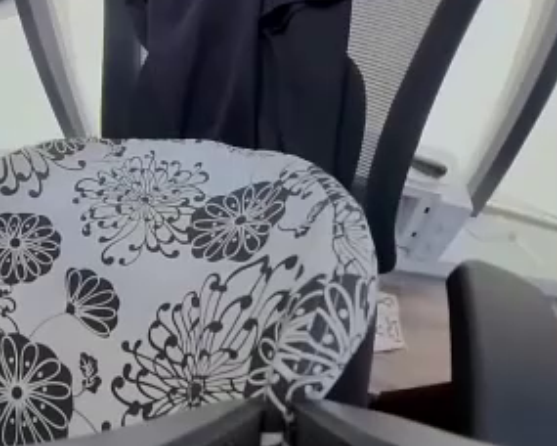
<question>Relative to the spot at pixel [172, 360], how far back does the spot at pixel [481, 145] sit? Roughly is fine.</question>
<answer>around 28 in</answer>
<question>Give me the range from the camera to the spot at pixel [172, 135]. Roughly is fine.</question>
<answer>around 14 in</answer>
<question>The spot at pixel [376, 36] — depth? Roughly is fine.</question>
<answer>around 10 in</answer>
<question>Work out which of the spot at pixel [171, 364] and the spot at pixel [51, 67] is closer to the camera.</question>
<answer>the spot at pixel [171, 364]</answer>
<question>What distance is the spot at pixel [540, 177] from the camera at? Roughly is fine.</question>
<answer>around 35 in</answer>
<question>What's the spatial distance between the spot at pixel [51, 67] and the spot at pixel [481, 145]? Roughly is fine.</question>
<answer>around 57 in</answer>
